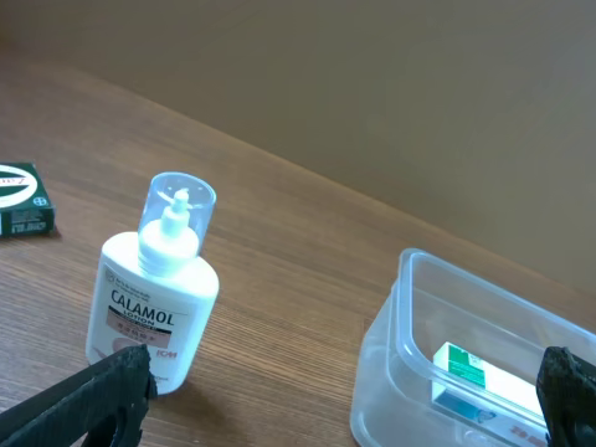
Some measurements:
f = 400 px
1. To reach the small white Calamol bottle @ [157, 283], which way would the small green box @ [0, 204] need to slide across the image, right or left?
right
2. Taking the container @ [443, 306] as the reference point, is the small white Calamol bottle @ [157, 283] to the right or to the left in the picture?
left
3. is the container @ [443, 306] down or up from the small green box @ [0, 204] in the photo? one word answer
down
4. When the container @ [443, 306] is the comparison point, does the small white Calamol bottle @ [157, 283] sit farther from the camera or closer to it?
closer
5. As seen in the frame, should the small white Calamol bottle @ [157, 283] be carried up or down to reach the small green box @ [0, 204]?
up
